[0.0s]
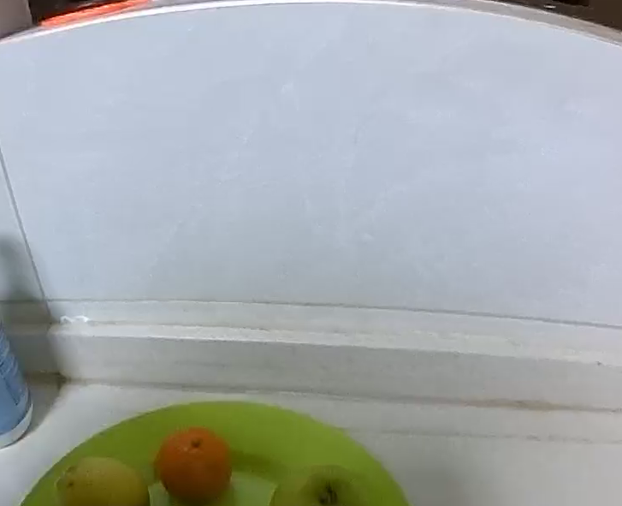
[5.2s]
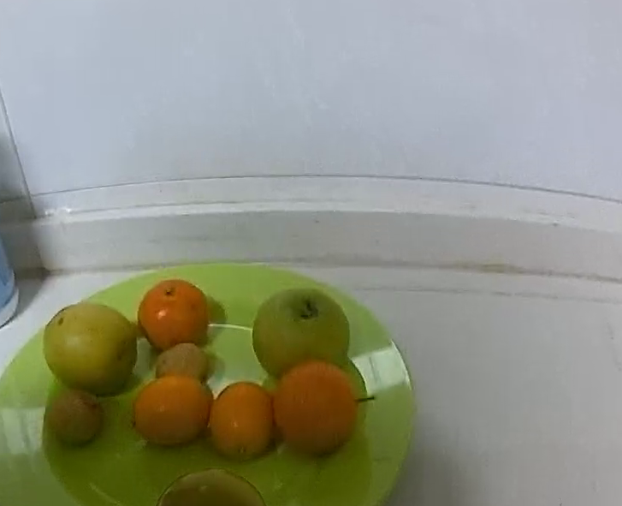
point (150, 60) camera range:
31.7 centimeters.
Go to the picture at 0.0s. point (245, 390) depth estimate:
34.9 centimeters.
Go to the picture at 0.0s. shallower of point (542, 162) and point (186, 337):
Point (542, 162).
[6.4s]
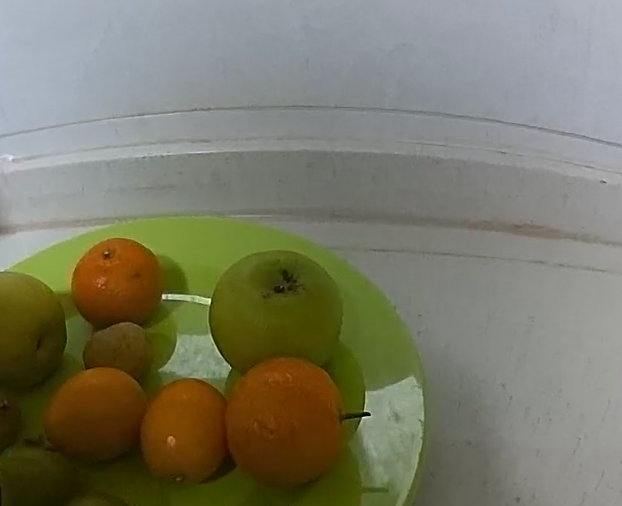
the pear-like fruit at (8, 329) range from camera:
17.4 centimeters.
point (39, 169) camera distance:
28.6 centimeters.
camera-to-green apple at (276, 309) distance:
17.7 centimeters.
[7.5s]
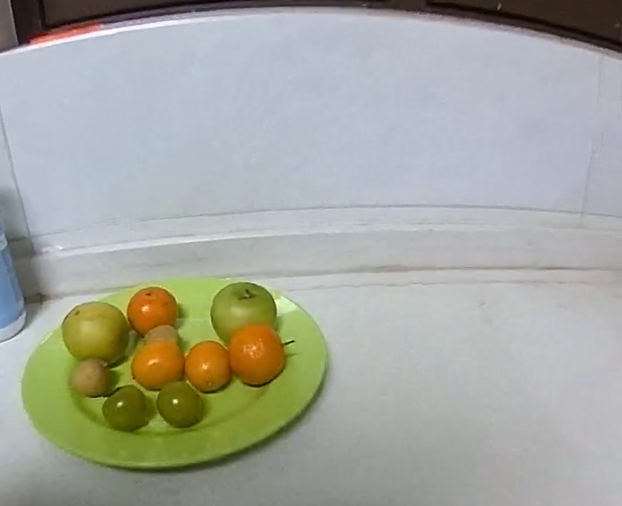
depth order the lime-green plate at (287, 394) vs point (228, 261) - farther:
Point (228, 261).
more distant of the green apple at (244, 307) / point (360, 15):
Point (360, 15).
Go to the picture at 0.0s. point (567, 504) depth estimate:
27.0 centimeters.
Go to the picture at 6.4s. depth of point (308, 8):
25.2 centimeters.
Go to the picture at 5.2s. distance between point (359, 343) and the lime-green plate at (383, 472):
8.4 centimeters.
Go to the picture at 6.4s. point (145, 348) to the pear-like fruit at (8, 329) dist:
5.4 centimeters.
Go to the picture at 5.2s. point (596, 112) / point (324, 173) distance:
20.7 centimeters.
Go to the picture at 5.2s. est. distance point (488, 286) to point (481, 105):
12.6 centimeters.
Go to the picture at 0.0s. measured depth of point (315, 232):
31.1 centimeters.
